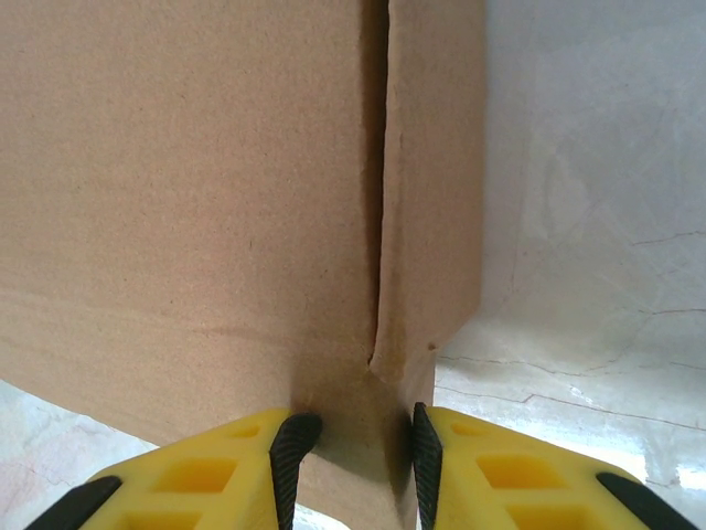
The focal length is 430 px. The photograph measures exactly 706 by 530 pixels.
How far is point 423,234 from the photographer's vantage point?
7.8 centimetres

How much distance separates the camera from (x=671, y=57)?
0.085 m

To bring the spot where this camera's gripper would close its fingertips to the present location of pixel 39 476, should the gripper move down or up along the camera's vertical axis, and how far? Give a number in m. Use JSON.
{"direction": "down", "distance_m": 0.113}

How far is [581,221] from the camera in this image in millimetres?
99

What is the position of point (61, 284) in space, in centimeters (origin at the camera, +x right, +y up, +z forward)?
(-9.1, -0.6, 13.7)

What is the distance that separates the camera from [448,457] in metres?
0.067

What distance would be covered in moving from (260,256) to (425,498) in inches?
2.18

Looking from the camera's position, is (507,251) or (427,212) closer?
(427,212)

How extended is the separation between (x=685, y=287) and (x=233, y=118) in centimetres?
9.9

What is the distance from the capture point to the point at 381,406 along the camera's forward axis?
84 millimetres

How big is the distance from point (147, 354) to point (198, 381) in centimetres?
2.1

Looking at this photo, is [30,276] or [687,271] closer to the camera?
[687,271]

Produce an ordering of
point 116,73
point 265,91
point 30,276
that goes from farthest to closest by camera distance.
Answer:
point 30,276
point 116,73
point 265,91

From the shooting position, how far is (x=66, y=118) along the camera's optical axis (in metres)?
0.111

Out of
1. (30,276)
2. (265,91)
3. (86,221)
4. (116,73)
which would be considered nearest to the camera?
(265,91)

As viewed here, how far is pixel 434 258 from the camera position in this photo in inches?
3.29

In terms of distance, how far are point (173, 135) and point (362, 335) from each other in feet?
0.189

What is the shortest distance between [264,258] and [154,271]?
0.038m

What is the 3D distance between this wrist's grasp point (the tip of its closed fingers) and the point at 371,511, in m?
0.022

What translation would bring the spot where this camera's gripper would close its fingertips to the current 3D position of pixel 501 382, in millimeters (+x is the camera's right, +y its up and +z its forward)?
(40, 4, 24)

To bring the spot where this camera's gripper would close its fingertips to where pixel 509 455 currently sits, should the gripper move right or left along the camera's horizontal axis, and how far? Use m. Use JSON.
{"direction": "right", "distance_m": 0.024}

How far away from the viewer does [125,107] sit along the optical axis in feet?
0.320

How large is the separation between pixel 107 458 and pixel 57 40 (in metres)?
0.227

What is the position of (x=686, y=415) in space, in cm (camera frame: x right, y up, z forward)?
(7.6, -3.3, 9.6)

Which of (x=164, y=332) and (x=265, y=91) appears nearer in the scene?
(x=265, y=91)

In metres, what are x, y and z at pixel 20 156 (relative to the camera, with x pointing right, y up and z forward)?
(-0.097, 0.033, 0.128)

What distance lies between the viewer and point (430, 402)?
0.111 m
